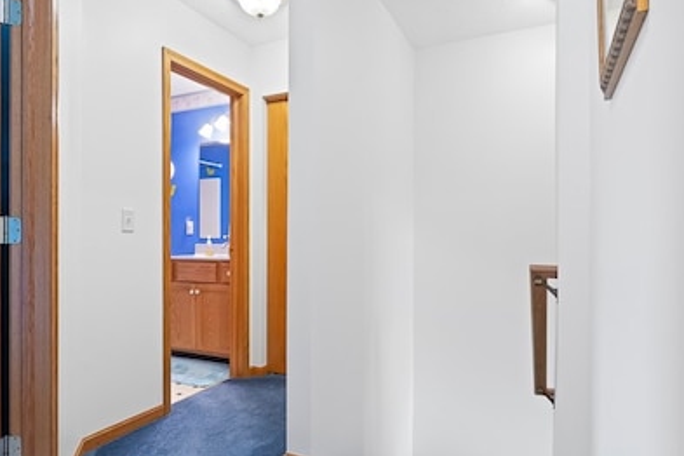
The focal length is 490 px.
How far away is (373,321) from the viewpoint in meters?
2.87

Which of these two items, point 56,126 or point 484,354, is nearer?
point 56,126

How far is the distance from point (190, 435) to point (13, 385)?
1119 mm

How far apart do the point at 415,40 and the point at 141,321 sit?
2723 millimetres

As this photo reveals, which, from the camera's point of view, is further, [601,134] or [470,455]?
[470,455]

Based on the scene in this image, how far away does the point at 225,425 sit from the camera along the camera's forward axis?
2.61m

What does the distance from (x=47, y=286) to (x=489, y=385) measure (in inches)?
116

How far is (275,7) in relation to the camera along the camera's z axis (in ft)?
9.56

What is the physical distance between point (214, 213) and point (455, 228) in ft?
8.08

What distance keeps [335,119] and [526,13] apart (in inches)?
70.1

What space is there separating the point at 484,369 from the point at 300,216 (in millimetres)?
2144

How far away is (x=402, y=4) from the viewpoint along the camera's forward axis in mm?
3148

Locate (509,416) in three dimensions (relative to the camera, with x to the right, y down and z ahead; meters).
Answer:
(1.13, 1.30, 3.45)

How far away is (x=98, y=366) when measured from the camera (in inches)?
91.0

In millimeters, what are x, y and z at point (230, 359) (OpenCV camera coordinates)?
(-844, 988, 3569)

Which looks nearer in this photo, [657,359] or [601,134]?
[657,359]

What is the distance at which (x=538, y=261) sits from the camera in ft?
11.4

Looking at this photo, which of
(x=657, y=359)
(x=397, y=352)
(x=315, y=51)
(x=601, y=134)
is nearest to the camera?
(x=657, y=359)

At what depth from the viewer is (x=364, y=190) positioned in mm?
2731

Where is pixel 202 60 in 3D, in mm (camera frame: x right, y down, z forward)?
(-922, -1097, 3166)

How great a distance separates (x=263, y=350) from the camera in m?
3.67

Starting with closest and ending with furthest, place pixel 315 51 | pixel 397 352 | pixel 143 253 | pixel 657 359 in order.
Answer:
pixel 657 359 → pixel 315 51 → pixel 143 253 → pixel 397 352

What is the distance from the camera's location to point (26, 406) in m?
1.53
